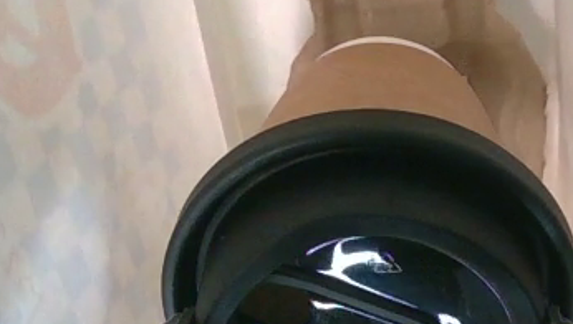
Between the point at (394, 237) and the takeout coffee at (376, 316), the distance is 2.0 cm.
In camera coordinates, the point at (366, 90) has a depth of 15.6 cm.
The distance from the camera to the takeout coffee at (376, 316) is 13.5 cm.
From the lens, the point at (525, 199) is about 12.9 cm away.
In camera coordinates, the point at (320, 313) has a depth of 13.8 cm.
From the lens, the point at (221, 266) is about 13.5 cm away.
